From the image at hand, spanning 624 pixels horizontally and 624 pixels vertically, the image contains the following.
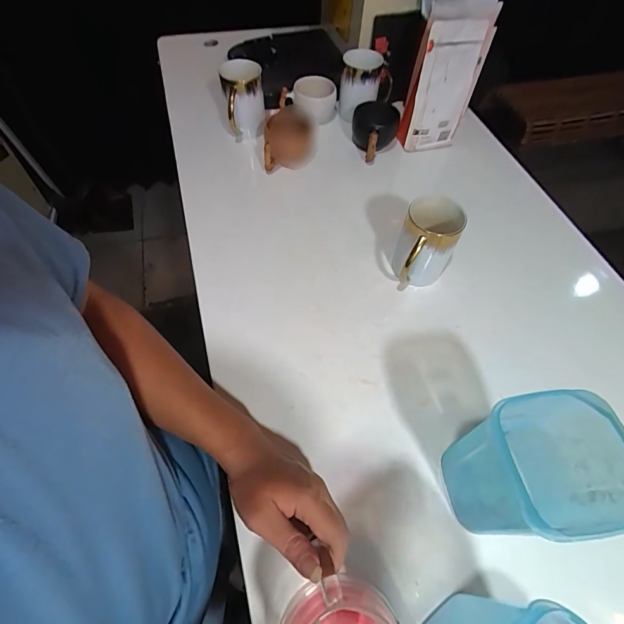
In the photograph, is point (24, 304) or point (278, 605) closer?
point (24, 304)

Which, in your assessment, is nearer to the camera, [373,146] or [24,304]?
[24,304]

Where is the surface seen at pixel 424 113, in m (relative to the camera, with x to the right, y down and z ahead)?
(0.201, -0.354, 0.672)

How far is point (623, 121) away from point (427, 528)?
235.2 cm

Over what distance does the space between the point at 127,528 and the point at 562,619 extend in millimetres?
275

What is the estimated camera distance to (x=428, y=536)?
37.3cm

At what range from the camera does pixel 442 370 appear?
0.463 metres

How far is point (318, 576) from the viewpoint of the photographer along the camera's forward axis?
0.280 metres

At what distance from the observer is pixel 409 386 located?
45.4cm

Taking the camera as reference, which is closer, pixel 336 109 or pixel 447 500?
pixel 447 500

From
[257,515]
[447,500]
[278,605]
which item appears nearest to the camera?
[257,515]

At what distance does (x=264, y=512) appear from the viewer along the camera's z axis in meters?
0.307

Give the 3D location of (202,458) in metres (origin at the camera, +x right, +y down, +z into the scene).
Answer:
(-0.115, 0.154, 0.397)

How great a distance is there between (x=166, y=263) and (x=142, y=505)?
1.637m

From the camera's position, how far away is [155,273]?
1.754 meters

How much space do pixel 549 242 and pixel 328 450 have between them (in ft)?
1.821

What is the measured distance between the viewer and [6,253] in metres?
0.204

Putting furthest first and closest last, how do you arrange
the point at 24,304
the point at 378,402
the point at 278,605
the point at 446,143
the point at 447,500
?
the point at 446,143, the point at 378,402, the point at 447,500, the point at 278,605, the point at 24,304

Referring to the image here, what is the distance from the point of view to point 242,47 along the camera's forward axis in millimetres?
804

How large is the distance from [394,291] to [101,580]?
1.416ft

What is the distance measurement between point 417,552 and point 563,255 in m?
0.552

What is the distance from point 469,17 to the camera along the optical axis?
0.560m

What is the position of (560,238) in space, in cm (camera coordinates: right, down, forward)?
(43.5, -12.8, 66.1)
